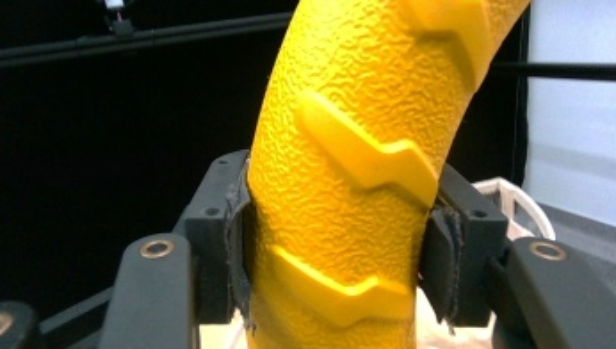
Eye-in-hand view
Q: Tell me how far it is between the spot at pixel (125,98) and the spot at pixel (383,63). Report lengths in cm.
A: 118 cm
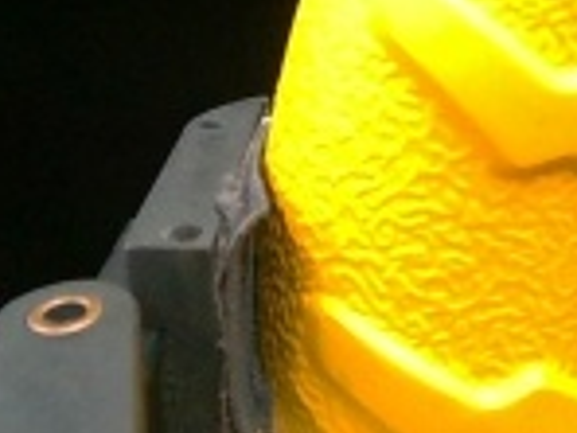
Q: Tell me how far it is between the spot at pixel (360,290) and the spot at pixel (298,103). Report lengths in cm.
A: 2 cm
